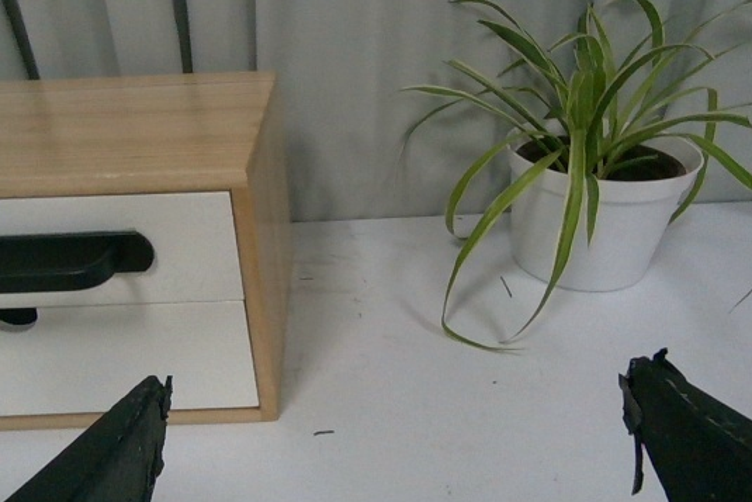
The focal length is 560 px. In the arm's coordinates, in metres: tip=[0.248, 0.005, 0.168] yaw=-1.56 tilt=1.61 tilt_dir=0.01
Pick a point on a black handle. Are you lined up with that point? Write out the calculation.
Black handle: at (34, 263)
Spot straight below the gripper: below the image
Error right in the image ≈ -0.183 m
Error up in the image ≈ 0.208 m
Image right, in the arm's axes = (cos(yaw), sin(yaw)) = (cos(-1.56), sin(-1.56)) = (0.011, -1.000)
Image up, in the arm's axes = (-sin(yaw), cos(yaw)) = (1.000, 0.011)
Move = error right × image right + error up × image up = -0.183 × (0.011, -1.000) + 0.208 × (1.000, 0.011) = (0.206, 0.185) m
Target = tip + move = (0.248, 0.005) + (0.206, 0.185) = (0.454, 0.190) m
Distance to move = √(0.206² + 0.185²) = 0.277 m
Lined up (within 0.02 m)? 0.277 ≥ 0.02, so no
